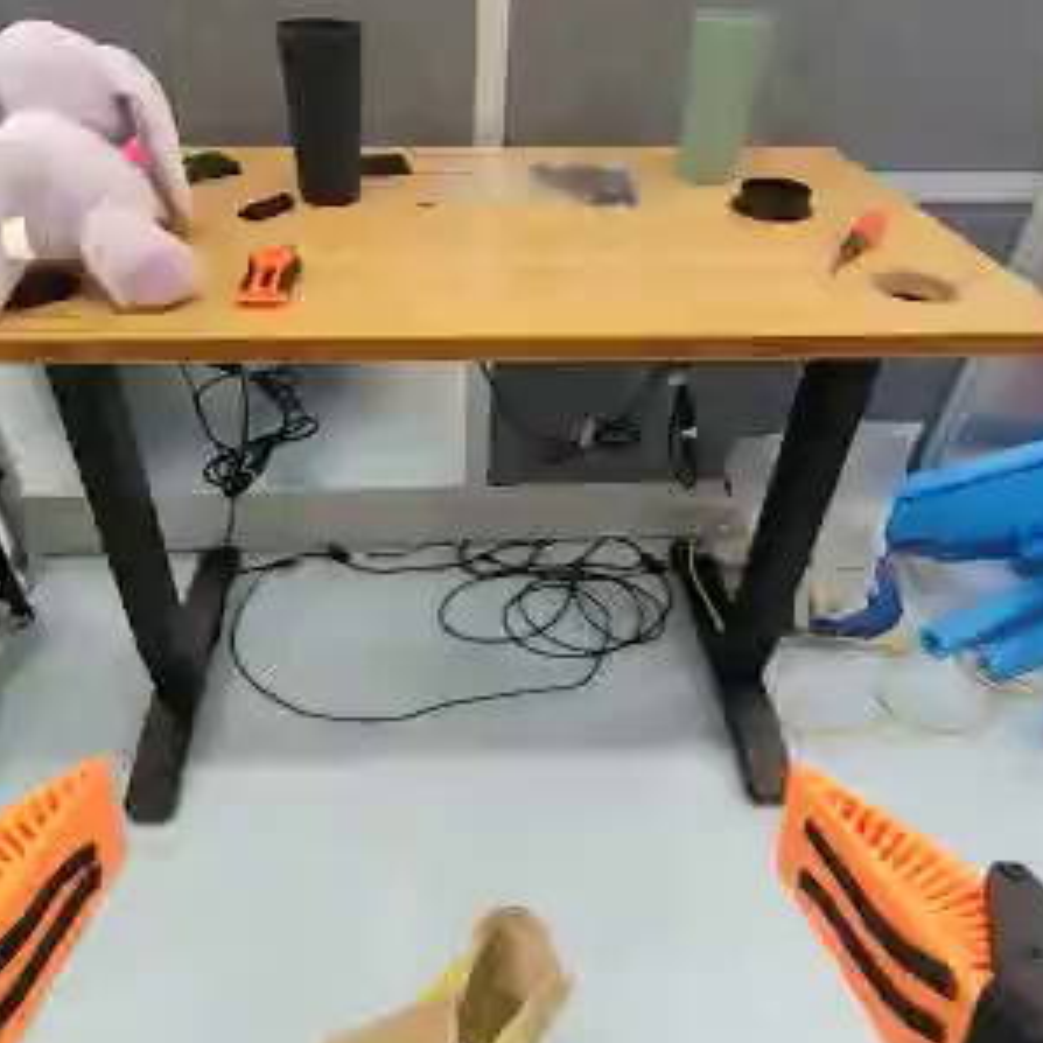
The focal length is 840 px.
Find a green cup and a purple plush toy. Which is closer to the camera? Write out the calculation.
Green cup: pixel (722, 92), depth ≈ 100.3 cm
Purple plush toy: pixel (57, 176), depth ≈ 67.3 cm
Depths: 67.3 < 100.3
Closer: purple plush toy
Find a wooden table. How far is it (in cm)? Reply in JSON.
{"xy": [523, 281], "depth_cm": 77.9}
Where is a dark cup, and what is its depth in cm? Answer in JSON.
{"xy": [320, 110], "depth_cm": 86.0}
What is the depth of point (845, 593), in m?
1.355
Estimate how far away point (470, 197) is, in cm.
96.4
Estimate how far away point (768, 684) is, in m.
1.350
